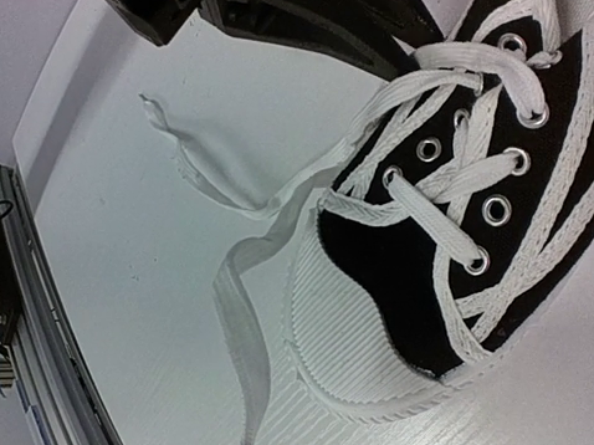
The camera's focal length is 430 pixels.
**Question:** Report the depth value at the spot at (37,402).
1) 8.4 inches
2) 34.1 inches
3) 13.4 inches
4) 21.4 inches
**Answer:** 3) 13.4 inches

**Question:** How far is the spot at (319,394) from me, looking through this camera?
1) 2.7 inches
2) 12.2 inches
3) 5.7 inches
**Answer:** 3) 5.7 inches

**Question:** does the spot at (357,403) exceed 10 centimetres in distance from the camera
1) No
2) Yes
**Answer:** 2) Yes

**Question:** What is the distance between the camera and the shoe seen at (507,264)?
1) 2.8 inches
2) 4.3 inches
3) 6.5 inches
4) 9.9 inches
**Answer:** 2) 4.3 inches

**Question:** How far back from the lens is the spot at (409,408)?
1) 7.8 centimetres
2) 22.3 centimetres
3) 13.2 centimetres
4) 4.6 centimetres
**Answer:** 3) 13.2 centimetres

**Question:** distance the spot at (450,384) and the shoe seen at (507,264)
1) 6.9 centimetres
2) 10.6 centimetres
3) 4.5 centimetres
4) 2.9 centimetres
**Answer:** 3) 4.5 centimetres

